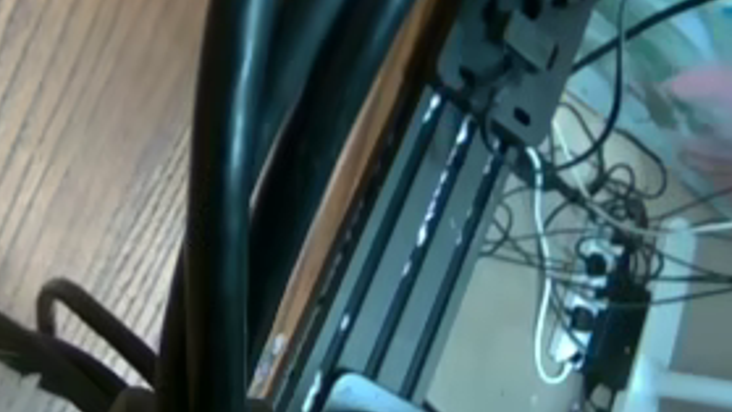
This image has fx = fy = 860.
<question>depth of the point at [717, 240]</question>
<answer>About 171 cm</answer>
<question>depth of the point at [610, 310]</question>
<answer>About 166 cm</answer>
<question>depth of the point at [586, 182]</question>
<answer>About 167 cm</answer>
<question>depth of the point at [520, 3]</question>
<answer>About 40 cm</answer>
<question>depth of the point at [360, 397]</question>
<answer>About 35 cm</answer>
<question>depth of the point at [533, 129]</question>
<answer>About 40 cm</answer>
<question>Say the depth of the point at [672, 174].</question>
<answer>About 178 cm</answer>
